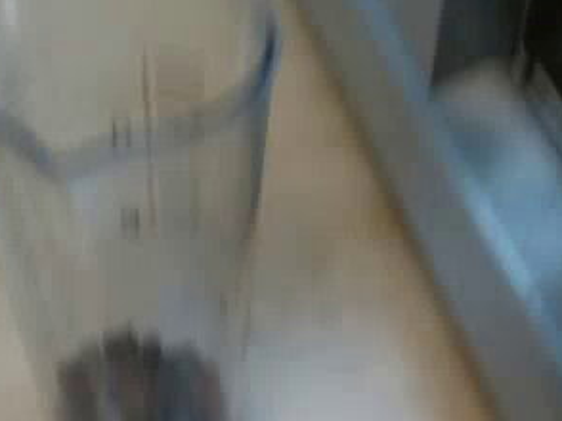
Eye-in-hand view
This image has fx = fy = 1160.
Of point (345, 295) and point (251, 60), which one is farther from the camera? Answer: point (345, 295)
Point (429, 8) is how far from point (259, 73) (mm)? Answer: 105mm
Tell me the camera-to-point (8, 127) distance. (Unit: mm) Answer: 166mm
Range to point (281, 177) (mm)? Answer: 326mm
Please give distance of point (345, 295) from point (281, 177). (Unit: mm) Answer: 48mm
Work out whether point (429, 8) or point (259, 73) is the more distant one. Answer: point (429, 8)
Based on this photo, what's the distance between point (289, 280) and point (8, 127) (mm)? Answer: 140mm
